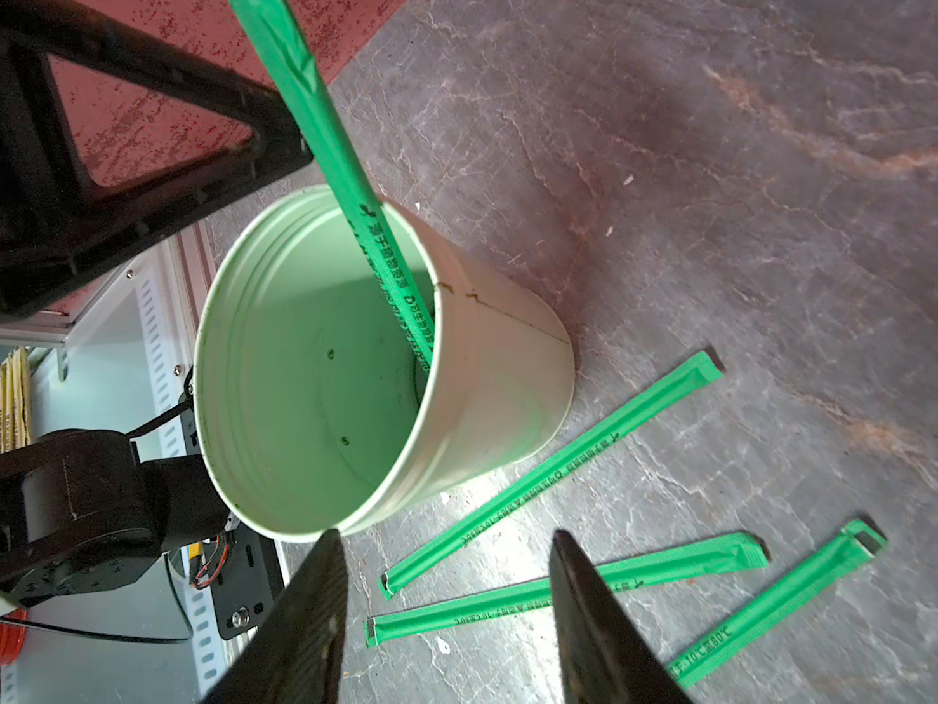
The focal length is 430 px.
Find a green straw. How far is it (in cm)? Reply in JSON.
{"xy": [695, 372], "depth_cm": 21.2}
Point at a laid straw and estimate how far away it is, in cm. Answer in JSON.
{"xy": [725, 554], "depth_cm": 19.7}
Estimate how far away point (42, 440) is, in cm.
26.5
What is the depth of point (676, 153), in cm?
23.4
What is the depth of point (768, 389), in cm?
20.0
